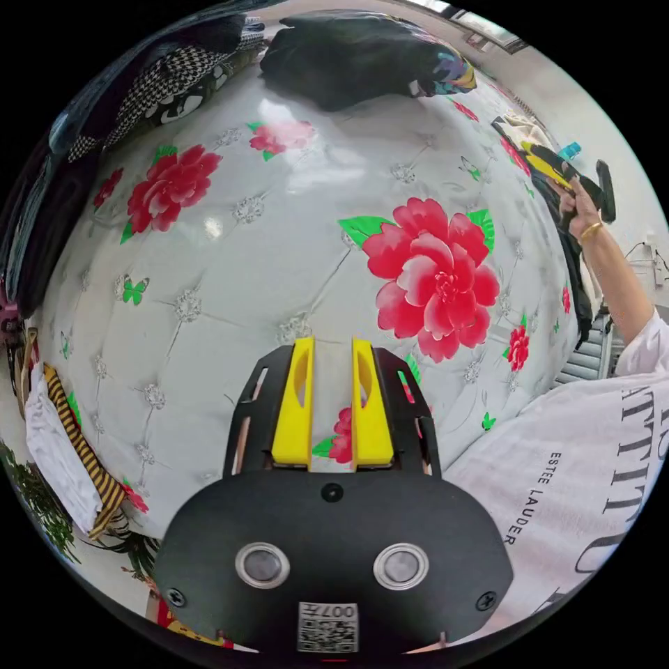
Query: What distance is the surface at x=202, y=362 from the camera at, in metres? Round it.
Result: ~0.18 m
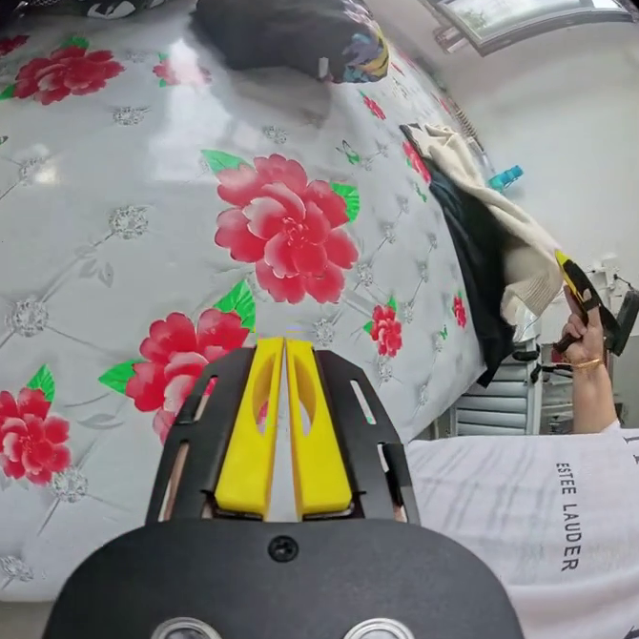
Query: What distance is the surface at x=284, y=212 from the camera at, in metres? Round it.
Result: ~0.32 m
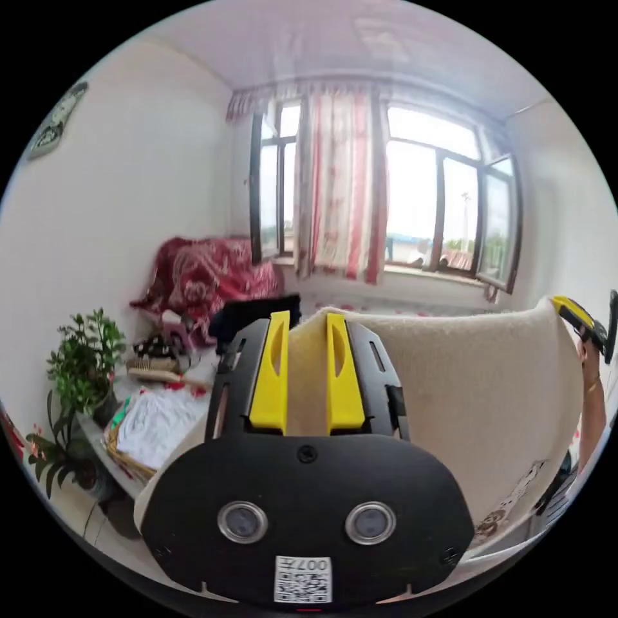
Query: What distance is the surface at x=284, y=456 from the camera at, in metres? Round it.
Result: ~0.05 m
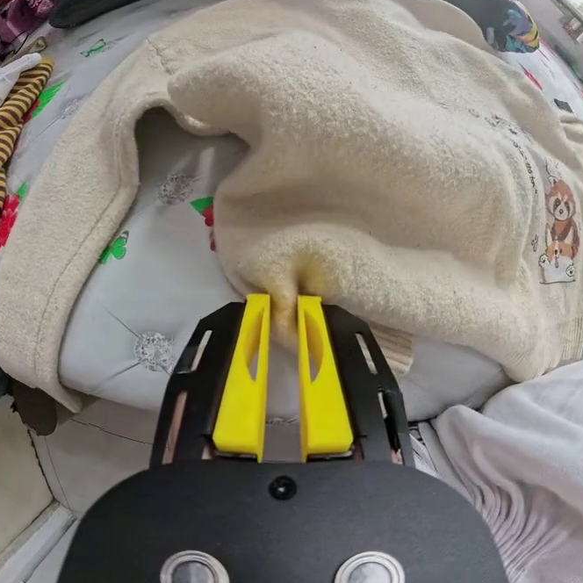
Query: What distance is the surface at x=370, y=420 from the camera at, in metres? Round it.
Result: ~0.07 m
